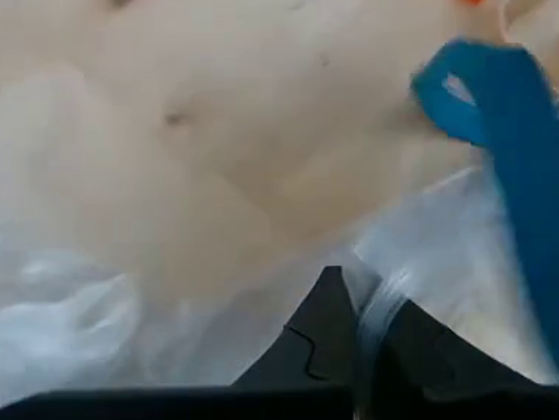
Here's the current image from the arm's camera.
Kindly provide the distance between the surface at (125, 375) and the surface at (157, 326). The estimated distance from the surface at (157, 326) to the surface at (125, 375) is 0.5 inches.
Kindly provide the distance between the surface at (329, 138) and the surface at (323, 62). The estimated distance from the surface at (323, 62) to the surface at (329, 138) is 1.0 inches.
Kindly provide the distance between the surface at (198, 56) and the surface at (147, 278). The estimated distance from the surface at (147, 278) to the surface at (198, 56) is 2.4 inches.
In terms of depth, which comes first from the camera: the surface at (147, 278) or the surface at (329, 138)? For the surface at (147, 278) versus the surface at (329, 138), closer to the camera is the surface at (147, 278).
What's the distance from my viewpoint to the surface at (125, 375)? Looking through the camera, the surface at (125, 375) is about 4.0 inches away.
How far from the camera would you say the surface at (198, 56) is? The camera sees the surface at (198, 56) at a depth of 5.2 inches.
